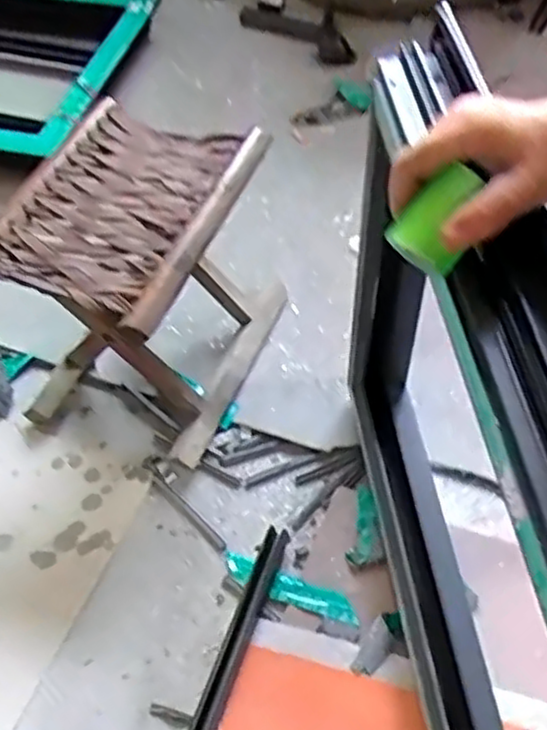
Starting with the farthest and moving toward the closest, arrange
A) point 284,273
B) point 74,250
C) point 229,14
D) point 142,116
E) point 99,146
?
point 229,14 > point 142,116 > point 284,273 > point 99,146 > point 74,250

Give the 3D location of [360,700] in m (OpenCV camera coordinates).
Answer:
(0.090, 0.348, 0.746)

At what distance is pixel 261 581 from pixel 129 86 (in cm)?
93.7

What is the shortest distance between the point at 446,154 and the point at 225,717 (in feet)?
1.920

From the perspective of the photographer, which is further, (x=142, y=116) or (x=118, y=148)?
(x=142, y=116)

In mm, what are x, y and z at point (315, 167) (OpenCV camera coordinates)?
(69, -316, 1242)

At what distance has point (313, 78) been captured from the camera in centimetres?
140.1

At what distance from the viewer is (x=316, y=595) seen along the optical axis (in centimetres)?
82.7

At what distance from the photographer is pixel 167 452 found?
0.977 m

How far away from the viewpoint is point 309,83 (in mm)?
1388

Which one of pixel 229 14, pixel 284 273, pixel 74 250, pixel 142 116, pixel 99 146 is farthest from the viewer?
pixel 229 14

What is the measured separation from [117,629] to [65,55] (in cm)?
130.2

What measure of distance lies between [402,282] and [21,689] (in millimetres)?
601

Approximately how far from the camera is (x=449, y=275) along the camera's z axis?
0.463 m

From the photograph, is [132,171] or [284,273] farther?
[284,273]

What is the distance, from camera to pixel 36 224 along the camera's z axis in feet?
2.757

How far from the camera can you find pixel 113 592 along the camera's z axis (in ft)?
2.805

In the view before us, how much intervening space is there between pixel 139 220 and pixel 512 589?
58.3 cm

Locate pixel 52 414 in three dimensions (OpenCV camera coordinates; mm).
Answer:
(-294, 68, 1000)

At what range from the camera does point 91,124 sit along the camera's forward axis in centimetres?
91.8

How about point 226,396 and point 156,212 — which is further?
point 226,396

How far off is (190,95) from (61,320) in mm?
598

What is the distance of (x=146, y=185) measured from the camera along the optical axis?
868 mm
